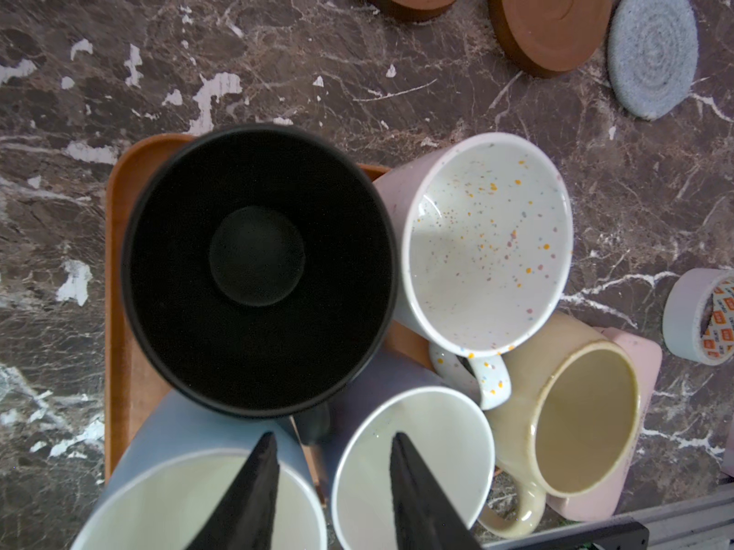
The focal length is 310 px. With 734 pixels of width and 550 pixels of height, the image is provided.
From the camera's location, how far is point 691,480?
41.9 cm

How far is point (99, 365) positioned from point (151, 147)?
0.398ft

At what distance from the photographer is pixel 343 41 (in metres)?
0.199

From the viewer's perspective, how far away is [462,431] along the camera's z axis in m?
0.167

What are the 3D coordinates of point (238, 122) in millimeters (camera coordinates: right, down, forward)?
(-78, -87, 179)

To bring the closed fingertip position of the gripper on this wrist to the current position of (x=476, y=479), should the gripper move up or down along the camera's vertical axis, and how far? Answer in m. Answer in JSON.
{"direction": "down", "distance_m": 0.049}

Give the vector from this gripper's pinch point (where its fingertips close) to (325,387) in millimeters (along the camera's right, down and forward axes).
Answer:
(-4, -13, 17)

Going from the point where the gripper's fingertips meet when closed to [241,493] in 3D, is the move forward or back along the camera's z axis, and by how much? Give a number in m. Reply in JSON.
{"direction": "back", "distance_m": 0.027}

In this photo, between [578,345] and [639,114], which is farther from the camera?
[639,114]

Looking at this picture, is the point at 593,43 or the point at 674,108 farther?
the point at 674,108

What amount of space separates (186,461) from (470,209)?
174mm

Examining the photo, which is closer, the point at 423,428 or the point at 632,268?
the point at 423,428

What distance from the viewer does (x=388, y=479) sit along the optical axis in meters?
0.191

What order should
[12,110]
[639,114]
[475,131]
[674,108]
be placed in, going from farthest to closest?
[674,108] > [639,114] > [475,131] > [12,110]

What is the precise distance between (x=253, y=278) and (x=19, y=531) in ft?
0.631

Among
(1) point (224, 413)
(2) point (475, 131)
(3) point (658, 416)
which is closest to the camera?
(1) point (224, 413)

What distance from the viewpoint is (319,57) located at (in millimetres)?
194

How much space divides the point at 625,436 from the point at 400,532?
18.7cm

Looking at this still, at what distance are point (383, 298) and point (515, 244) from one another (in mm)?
97

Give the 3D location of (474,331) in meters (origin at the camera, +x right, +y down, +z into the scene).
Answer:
(0.052, 0.026, 0.160)

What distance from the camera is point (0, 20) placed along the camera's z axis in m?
0.132

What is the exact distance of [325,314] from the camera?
15.0 centimetres

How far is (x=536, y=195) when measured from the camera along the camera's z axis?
15.5 cm

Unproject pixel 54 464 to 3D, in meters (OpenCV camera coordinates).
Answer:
(-0.182, 0.104, 0.160)

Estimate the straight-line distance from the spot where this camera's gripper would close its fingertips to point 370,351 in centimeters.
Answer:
3.3

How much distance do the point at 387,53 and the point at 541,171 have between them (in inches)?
5.25

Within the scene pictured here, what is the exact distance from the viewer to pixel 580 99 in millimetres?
281
